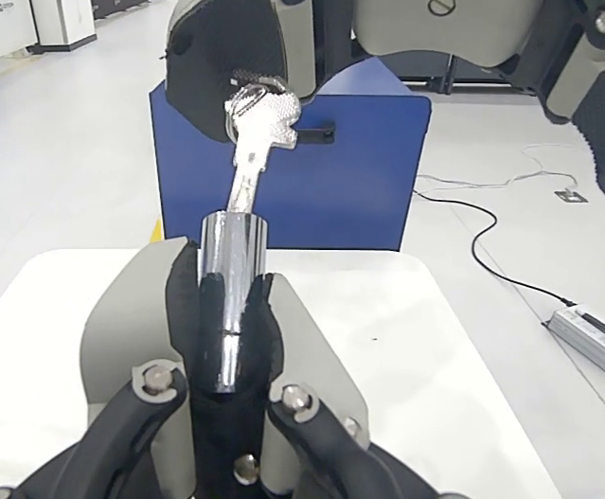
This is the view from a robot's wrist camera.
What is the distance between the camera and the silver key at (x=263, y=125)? 6.0 inches
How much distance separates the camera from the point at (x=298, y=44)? 6.4 inches
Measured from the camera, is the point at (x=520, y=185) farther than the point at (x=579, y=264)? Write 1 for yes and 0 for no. 1
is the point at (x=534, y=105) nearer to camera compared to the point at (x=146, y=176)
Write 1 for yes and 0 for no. 0
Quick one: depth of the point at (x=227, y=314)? 4.5 inches
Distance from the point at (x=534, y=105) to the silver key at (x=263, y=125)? 180.6 inches
